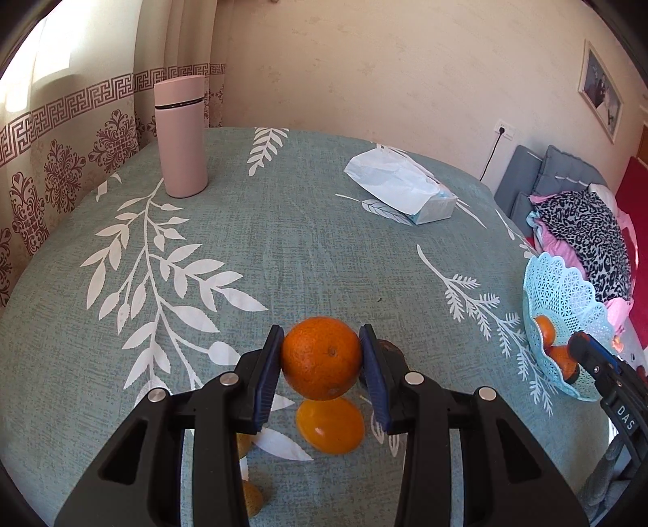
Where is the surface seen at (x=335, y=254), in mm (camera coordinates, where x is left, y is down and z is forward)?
(-15, -14, 260)

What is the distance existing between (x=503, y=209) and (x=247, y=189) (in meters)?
1.687

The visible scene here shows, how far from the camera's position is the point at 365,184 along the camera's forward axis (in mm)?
329

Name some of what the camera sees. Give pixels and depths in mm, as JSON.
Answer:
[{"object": "tissue box", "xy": [405, 189], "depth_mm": 303}, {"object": "smaller orange fruit", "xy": [330, 426], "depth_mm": 122}, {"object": "round table", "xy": [284, 227], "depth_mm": 274}, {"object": "pink flask", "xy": [180, 136], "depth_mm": 236}]

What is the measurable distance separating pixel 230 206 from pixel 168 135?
0.125 meters

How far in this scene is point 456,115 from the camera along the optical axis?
1.005 metres

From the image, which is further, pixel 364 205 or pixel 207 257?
pixel 364 205

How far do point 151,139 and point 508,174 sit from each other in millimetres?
1837

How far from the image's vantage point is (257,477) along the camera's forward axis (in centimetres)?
11.2

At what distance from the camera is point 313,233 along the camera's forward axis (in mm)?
275

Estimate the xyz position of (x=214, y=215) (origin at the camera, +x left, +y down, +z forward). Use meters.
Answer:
(0.125, -0.062, 0.269)

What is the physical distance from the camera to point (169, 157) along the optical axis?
0.251 m

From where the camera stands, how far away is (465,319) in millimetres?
228

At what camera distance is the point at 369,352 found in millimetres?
94

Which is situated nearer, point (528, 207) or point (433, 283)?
point (433, 283)

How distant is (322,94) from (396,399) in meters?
1.195

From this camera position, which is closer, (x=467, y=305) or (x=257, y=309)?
(x=257, y=309)

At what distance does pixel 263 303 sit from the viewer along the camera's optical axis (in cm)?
20.6
